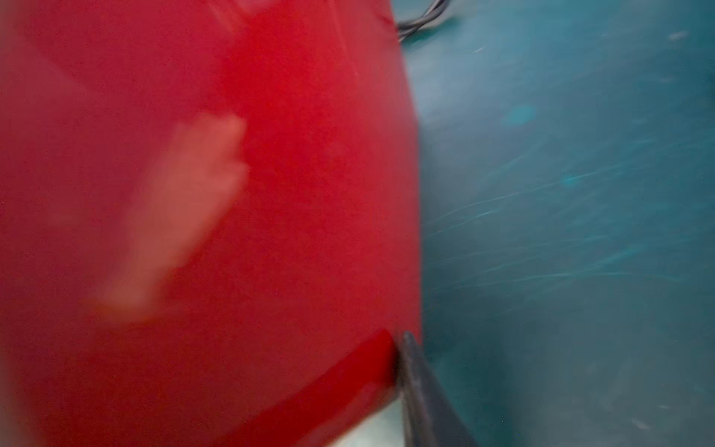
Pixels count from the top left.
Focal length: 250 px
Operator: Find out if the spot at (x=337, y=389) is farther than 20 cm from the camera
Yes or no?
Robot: No
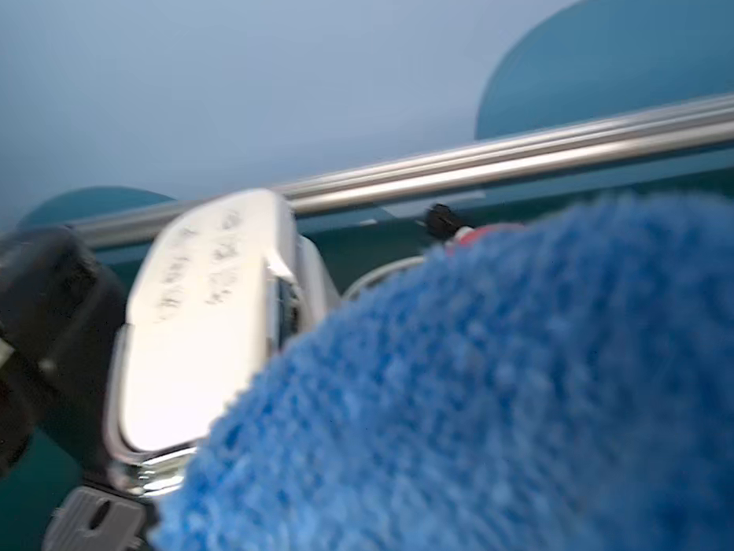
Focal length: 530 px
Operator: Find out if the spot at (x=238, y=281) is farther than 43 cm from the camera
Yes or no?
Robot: No
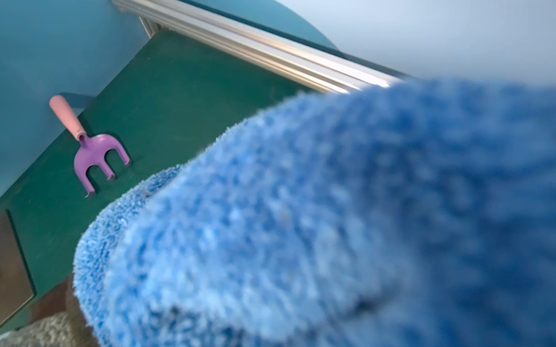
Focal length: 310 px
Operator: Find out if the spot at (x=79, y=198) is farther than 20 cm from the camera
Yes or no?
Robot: Yes
